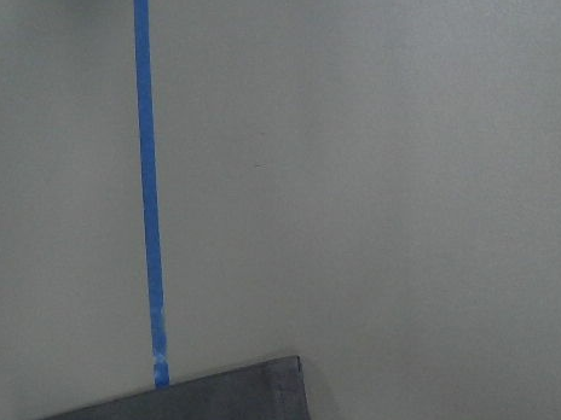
How far into the scene is the spot at pixel column 402, row 187, counting from the camera, in millimetres? Answer: 352 millimeters
Estimate the camera's range to the spot at pixel column 139, row 143. Give it in millimetres. Answer: 382 millimeters
Depth to the spot at pixel column 209, row 363, please. Give it in millimetres. Answer: 371 millimeters
How far is the spot at pixel column 213, row 185 from me, looking through this camera, in millimetres? Answer: 373 millimeters
From the camera, how far is the spot at pixel column 360, row 287, in millimetres? Answer: 355 millimeters
